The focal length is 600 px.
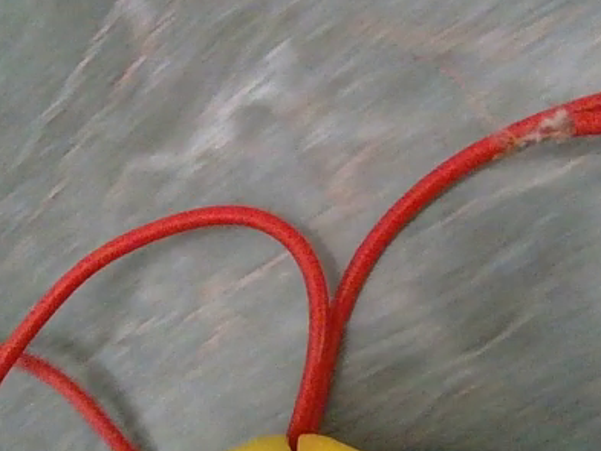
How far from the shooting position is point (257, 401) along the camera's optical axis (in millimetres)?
102

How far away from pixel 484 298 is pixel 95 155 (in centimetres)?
7.5

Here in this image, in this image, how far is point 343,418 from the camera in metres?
0.10

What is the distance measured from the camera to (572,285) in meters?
0.09

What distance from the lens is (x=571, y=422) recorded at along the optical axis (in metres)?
0.09

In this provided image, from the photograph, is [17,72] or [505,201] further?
[17,72]

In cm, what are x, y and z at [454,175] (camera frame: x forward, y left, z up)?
(9.3, -2.4, 0.8)

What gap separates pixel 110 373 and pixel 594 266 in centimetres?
8.5

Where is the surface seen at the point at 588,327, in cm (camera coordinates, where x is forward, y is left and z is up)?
(8.7, -4.2, -1.5)

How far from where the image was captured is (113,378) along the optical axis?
0.362 ft

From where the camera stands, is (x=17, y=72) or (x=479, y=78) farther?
(x=17, y=72)

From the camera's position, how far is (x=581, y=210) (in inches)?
3.48

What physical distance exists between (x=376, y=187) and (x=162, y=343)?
47 mm

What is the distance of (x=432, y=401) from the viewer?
0.09 metres

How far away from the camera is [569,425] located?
0.286 feet

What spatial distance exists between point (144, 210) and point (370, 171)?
4.2 centimetres

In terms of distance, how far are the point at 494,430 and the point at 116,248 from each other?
0.07 meters

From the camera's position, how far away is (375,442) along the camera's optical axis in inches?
3.75

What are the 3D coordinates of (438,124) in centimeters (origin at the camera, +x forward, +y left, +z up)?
(9.5, -2.2, 1.6)

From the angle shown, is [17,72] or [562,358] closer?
[562,358]

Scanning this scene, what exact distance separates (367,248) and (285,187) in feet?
0.06
